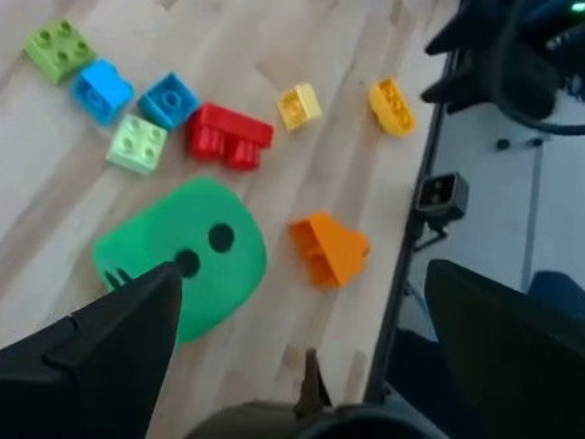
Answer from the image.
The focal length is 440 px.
### Report the horizontal and vertical correction that brings the gripper in line with the blue single-stud brick at (102, 91). Report lengths in centimetres. Digits only. Use signs: + is right and up.
[-12.0, 2.7]

### Do I correct left or right to get aligned with the green dotted foam die at (194, 230)?
left

### How far should I advance the hand so its fingertips are level with the blue single-stud brick at (102, 91) (centimetres)? Digits only.
19.6

### How far is the green dotted foam die at (194, 230) beyond where the jaws currently end, along the gripper axis (centimetres)? Digits only.
13.1

